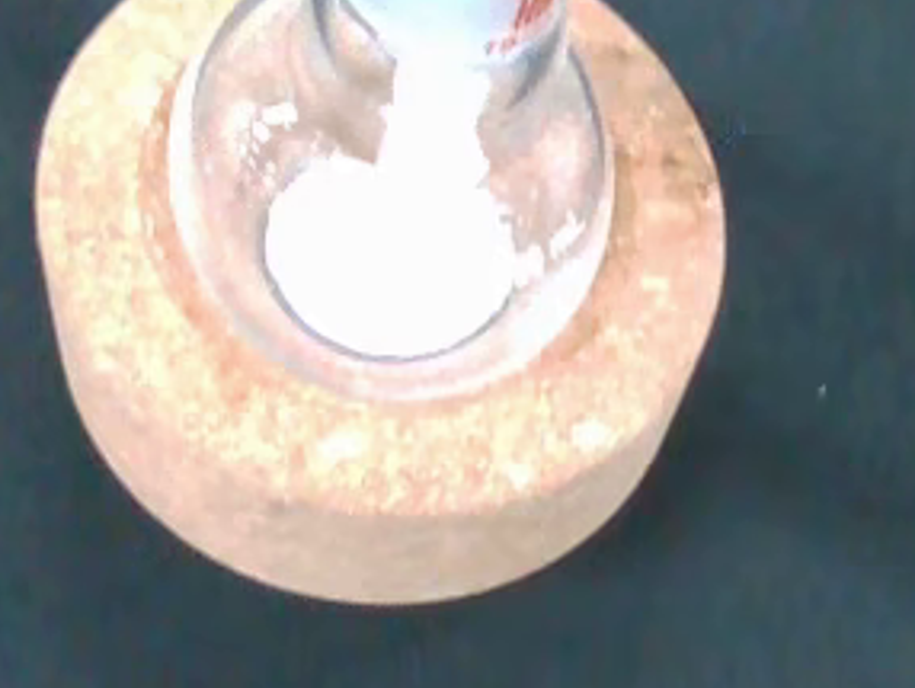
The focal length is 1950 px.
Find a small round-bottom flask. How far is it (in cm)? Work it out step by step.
Location: (391, 155)
Opposite edges: (173, 104), (601, 129)
Size in pixels = √((601 - 173)² + (129 - 104)²) = 429 px
Real size ≈ 4.7 cm
Depth = focal length · real size / size in pixels = 1950 · 4.7 / 429 = 21.4 cm
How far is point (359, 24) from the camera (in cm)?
18.7
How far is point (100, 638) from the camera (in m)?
0.23
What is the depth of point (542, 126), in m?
0.21
